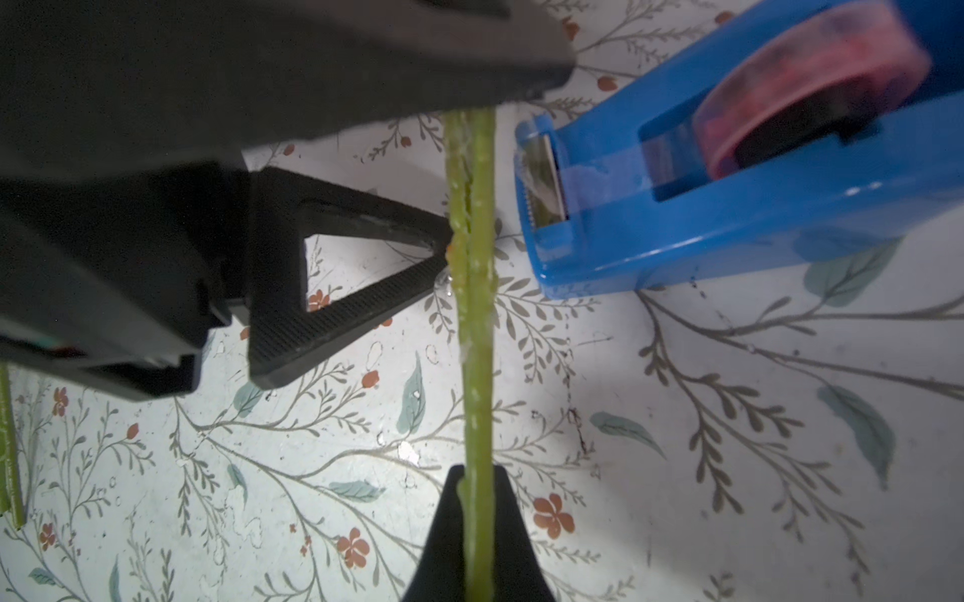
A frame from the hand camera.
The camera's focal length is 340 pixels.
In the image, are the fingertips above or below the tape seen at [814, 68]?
below
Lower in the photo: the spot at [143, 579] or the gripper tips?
the spot at [143, 579]
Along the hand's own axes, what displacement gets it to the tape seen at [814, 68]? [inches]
2.7 in right; 3.8 in up; 0.8 in forward
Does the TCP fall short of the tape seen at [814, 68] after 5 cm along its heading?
no
